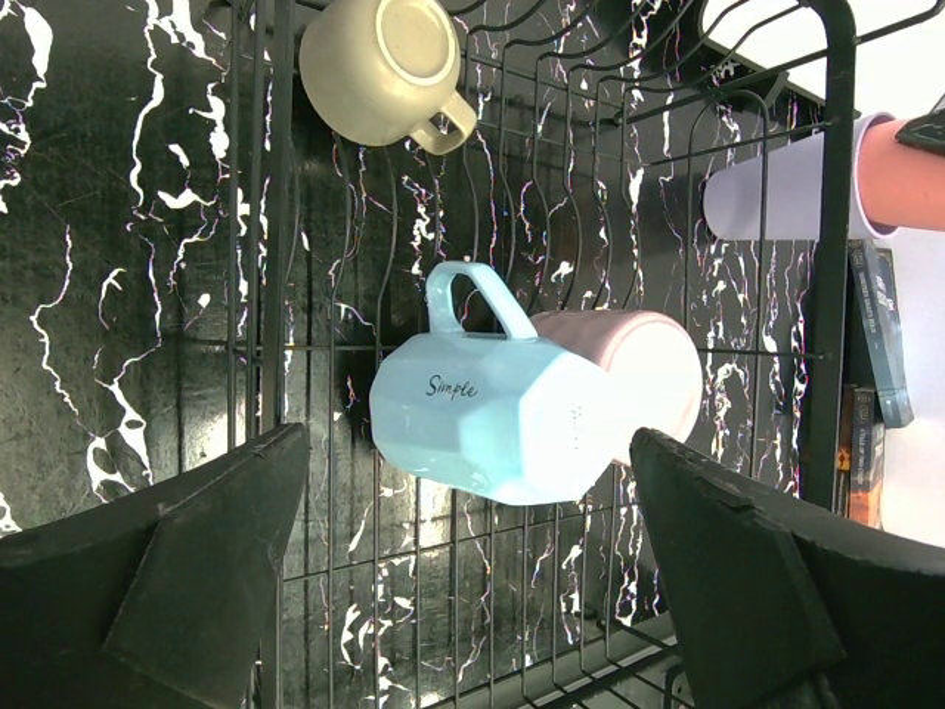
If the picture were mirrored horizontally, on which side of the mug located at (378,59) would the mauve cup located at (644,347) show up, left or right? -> Left
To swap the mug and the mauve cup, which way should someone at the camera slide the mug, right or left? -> Right
